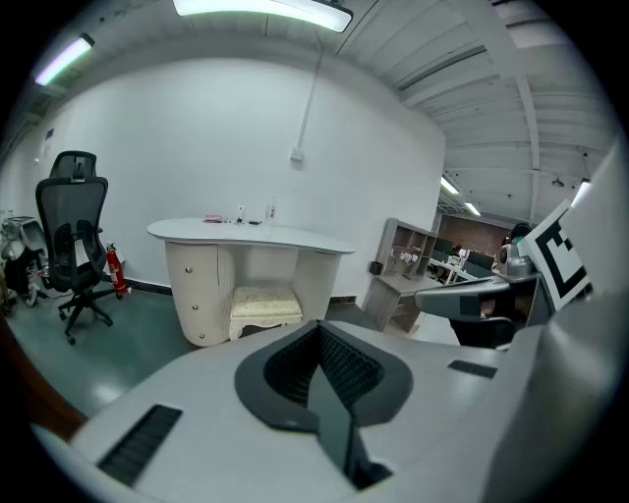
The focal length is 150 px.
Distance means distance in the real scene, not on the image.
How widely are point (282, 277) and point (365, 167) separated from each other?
1200mm

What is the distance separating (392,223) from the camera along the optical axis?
1.283 meters

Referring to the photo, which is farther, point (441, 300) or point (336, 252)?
point (336, 252)

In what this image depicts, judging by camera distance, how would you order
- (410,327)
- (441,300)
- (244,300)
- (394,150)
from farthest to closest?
(410,327)
(394,150)
(244,300)
(441,300)

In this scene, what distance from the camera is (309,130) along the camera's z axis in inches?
37.47

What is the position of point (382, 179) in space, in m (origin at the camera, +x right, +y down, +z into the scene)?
(0.630, -0.673, 1.238)

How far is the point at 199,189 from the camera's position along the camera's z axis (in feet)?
2.766

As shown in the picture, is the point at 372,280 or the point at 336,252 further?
the point at 372,280

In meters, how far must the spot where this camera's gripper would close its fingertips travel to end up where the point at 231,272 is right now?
0.806

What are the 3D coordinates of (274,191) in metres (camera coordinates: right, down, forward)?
(-0.295, -0.436, 1.012)

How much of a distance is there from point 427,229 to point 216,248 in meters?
2.103

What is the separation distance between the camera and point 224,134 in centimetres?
78.5

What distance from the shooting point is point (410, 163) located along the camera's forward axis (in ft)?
4.208

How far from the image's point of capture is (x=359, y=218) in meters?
1.273

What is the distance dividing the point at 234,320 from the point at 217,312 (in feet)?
0.668

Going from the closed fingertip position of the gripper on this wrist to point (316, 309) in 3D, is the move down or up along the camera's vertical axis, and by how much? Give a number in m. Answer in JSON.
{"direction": "down", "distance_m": 0.331}

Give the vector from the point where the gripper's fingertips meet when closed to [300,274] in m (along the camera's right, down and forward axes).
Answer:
(-0.100, 0.092, 0.787)

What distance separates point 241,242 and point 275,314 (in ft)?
1.230

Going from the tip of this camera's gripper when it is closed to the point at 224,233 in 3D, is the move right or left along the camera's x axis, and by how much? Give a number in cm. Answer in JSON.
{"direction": "left", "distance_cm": 45.0}

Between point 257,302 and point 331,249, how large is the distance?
0.469m

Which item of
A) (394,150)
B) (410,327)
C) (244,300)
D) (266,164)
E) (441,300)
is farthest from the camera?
(410,327)

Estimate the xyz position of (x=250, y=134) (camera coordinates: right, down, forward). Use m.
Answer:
(-0.463, -0.833, 0.842)

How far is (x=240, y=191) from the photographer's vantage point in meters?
0.940

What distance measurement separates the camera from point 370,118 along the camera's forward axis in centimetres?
104.3

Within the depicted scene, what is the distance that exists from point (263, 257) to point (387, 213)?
3.989ft

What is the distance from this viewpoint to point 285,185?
1.023 metres

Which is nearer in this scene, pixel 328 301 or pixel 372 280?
pixel 328 301
